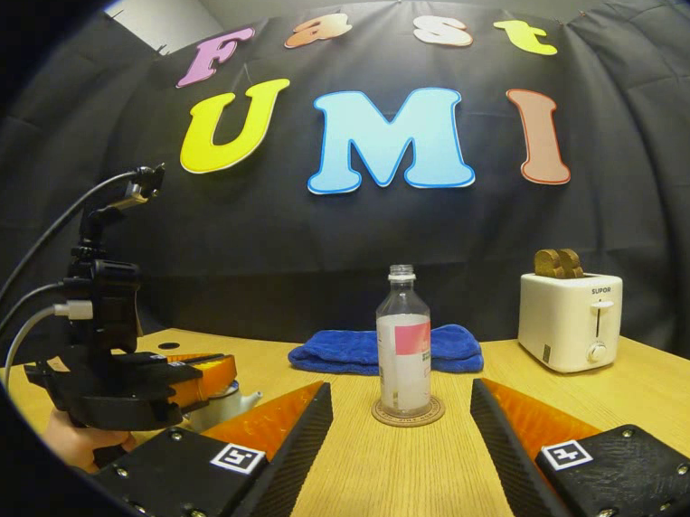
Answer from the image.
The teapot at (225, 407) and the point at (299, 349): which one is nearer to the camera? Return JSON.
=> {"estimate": "teapot at (225, 407)"}
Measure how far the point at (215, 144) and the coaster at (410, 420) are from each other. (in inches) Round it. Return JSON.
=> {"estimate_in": 31}
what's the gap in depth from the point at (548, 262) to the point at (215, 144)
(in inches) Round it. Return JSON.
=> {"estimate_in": 11}
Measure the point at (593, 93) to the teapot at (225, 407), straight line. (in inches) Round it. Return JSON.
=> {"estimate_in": 43}
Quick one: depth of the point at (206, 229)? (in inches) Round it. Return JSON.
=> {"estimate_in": 26}
